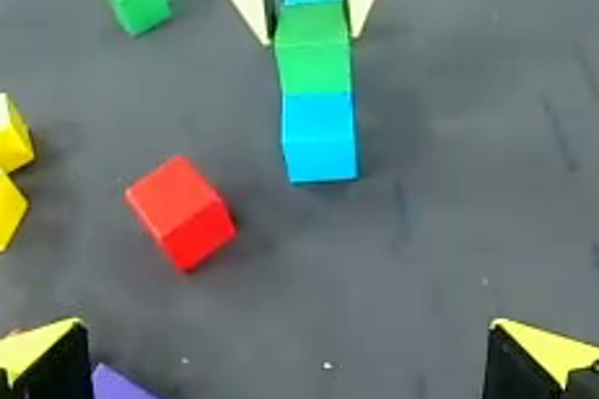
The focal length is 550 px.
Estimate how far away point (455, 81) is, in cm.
27.9
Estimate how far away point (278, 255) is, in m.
0.224
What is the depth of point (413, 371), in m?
0.184
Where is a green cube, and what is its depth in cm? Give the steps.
Location: (309, 40)
Edges: (276, 47), (348, 47)
Apparent size = 348 − 276 = 72 px
Actual size ≈ 2.9 cm
Depth = focal length × actual size ÷ apparent size = 550 × 2.9 ÷ 72 = 22.2 cm
